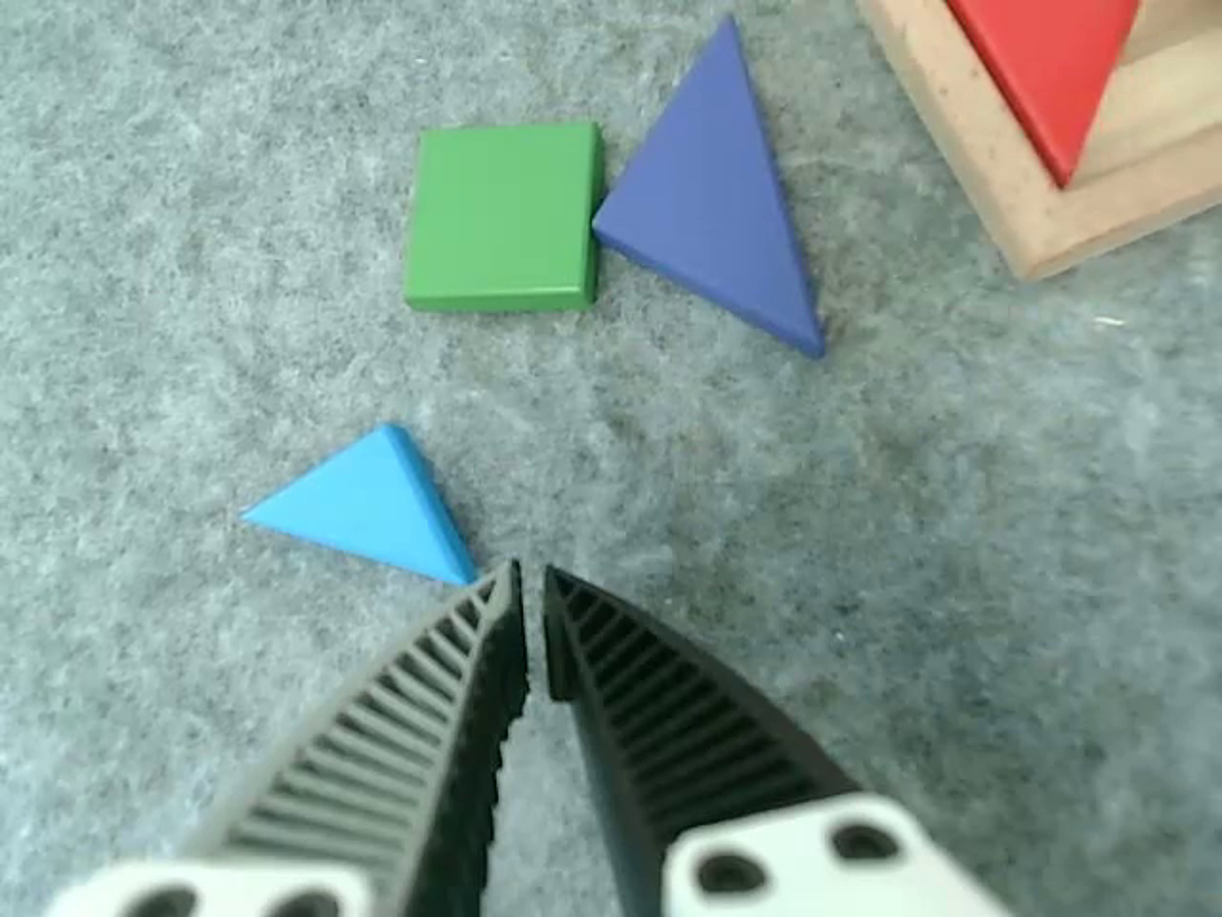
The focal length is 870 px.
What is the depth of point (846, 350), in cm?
14.8
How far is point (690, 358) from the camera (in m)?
0.155
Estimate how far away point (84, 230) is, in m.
0.182
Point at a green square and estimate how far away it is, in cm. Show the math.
Location: (501, 214)
Edge pixels: (504, 127), (504, 312)
Apparent size = 312 - 127 = 185 px
Physical size ≈ 3.6 cm
Distance = focal length × physical size / apparent size = 870 × 3.6 / 185 = 16.9 cm
